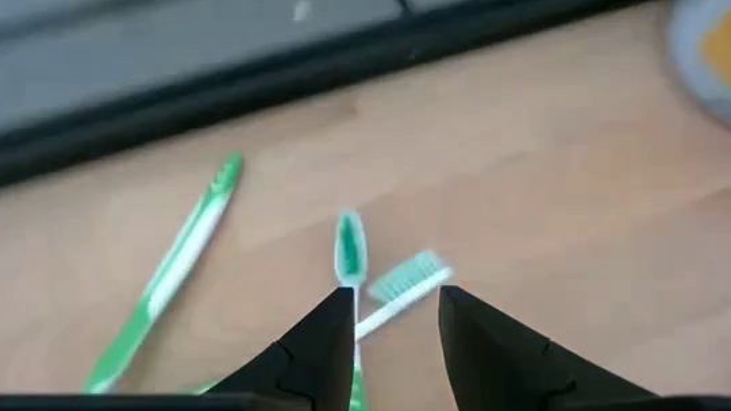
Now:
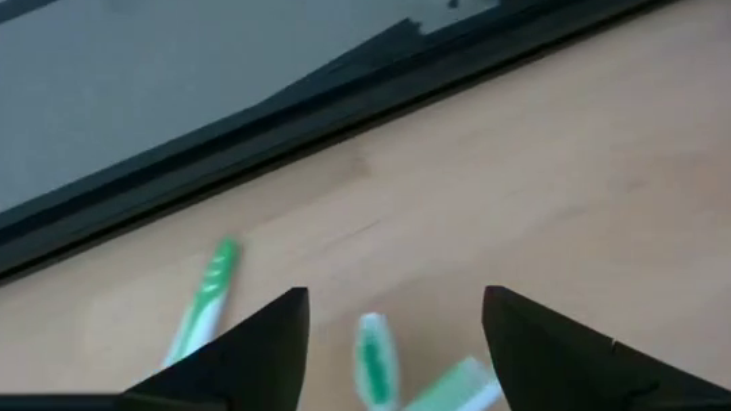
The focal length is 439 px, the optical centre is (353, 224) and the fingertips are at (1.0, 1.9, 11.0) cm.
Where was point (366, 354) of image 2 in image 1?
[344, 235]
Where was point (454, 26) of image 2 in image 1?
[439, 8]
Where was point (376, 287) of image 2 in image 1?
[355, 195]
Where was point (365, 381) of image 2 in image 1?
[341, 256]
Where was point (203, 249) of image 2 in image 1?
[212, 163]
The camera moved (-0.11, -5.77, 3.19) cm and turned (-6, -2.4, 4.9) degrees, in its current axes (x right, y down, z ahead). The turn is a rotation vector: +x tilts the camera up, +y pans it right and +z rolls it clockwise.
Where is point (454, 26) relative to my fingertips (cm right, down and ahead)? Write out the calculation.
Match in image 1: (439, 8)
Lens distortion: small
With the camera's turn undone = (439, 8) rotated by (6, 2.4, -4.9) degrees = (442, -63)
Parallax in y = -63 − 26 = -89 px
Pixels from centre = -63 − 224 = -287 px
Depth = (focal length × move down − pixels from centre × move ahead) / parallax = (439 × (-5.77) − (-287) × 3.19) / (-89) = (-2533.03 − (-915.53)) / (-89) = -1617.5 / (-89) = 18.2 cm
Right of the camera = (x − centre x) × depth / focal length = (454 − 353) × 18.2 / 439 = 4.2 cm
Down from the camera = (y − centre y) × depth / focal length = (26 − 224) × 18.2 / 439 = -8.2 cm
Offset = (right, down, depth) − fingertips = (4.2, -8.2, 18.2) − (1.0, 1.9, 11.0) = (3.2, -10.1, 7.2) cm
Between the fingers? no
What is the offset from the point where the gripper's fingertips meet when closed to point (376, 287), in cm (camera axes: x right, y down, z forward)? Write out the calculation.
Match in image 1: (355, 195)
Lens distortion: small
With the camera's turn undone = (355, 195) rotated by (6, 2.4, -4.9) degrees = (369, 147)
Parallax in y = 147 − 287 = -140 px
Pixels from centre = 147 − 224 = -77 px
Depth = (focal length × move down − pixels from centre × move ahead) / parallax = (439 × (-5.77) − (-77) × 3.19) / (-140) = (-2533.03 − (-245.63)) / (-140) = -2287.4 / (-140) = 16.3 cm
Right of the camera = (x − centre x) × depth / focal length = (376 − 353) × 16.3 / 439 = 0.9 cm
Down from the camera = (y − centre y) × depth / focal length = (287 − 224) × 16.3 / 439 = 2.3 cm
Offset = (right, down, depth) − fingertips = (0.9, 2.3, 16.3) − (1.0, 1.9, 11.0) = (-0.1, 0.4, 5.3) cm
Between the fingers? no
